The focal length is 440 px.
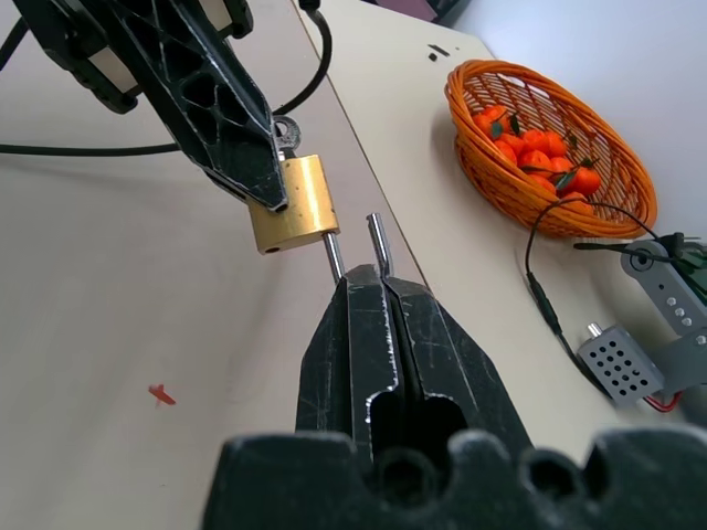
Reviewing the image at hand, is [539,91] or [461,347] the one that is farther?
[539,91]

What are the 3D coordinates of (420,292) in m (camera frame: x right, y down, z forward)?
(0.013, 0.006, 0.083)

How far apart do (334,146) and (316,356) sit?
14.90 inches

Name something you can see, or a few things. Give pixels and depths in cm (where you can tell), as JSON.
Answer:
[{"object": "brass padlock", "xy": [294, 204], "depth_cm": 11.7}, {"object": "key", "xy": [289, 133], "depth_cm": 12.2}, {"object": "silvery shackle", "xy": [331, 255]}]

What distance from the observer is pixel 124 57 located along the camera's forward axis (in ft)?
0.372

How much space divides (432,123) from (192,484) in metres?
0.457

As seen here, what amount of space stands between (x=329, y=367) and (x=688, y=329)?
45.3 cm

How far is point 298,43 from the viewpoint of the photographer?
0.510 m

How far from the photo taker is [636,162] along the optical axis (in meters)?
0.541

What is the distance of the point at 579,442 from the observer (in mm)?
348

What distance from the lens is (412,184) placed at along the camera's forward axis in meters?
0.442

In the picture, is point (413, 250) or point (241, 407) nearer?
point (241, 407)

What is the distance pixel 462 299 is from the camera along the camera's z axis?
38.0 centimetres

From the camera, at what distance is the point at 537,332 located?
1.313 ft

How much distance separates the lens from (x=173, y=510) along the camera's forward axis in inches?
8.10

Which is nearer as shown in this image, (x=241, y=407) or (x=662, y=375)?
(x=241, y=407)

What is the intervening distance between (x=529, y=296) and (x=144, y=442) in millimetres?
351

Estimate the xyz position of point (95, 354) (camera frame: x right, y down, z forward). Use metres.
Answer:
(-0.134, 0.049, 0.228)
